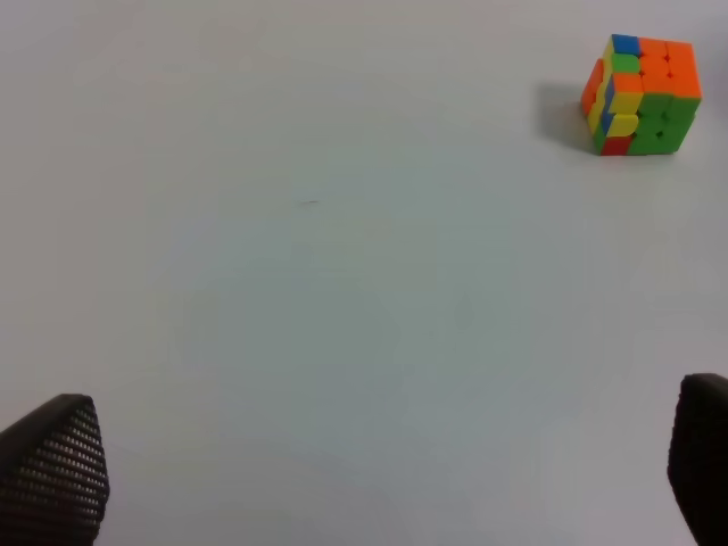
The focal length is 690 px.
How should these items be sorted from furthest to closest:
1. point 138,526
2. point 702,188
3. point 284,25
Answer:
point 284,25 → point 702,188 → point 138,526

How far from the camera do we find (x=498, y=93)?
51.6 cm

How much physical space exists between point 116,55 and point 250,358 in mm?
275

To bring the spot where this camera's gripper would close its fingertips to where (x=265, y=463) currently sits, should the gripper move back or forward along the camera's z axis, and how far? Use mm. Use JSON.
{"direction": "forward", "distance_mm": 236}

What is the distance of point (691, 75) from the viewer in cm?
45.6

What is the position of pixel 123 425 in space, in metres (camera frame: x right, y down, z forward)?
(-0.127, 0.079, 0.363)

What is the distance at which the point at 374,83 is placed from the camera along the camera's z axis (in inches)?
20.30

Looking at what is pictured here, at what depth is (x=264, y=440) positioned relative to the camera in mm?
363

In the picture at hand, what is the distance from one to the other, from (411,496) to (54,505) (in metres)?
0.268

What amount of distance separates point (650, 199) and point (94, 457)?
42.8 centimetres

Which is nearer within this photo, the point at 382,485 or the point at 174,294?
the point at 382,485

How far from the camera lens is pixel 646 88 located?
0.448 m

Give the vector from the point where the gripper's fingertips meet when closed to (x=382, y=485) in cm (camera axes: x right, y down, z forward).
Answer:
(0.4, 7.9, 23.3)

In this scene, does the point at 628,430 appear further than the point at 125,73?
No

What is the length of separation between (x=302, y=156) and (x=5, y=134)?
19.9 centimetres

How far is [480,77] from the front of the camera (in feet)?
1.719

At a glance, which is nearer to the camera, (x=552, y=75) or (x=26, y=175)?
(x=26, y=175)

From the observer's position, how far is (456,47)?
0.542m

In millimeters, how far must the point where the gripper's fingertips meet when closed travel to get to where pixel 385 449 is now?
251

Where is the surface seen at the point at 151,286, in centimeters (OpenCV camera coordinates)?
(-12.7, 0.7, 41.1)

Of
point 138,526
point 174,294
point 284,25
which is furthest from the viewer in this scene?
point 284,25

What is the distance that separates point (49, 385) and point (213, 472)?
103 millimetres

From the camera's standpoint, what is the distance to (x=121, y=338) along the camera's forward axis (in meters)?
0.391

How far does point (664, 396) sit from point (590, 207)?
0.441ft

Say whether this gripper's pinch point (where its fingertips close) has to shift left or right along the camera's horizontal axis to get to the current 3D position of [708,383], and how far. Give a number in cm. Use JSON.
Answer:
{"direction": "right", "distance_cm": 5.0}

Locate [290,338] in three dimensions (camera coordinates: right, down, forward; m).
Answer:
(-0.044, 0.037, 0.396)

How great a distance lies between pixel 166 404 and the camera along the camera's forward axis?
14.62 inches
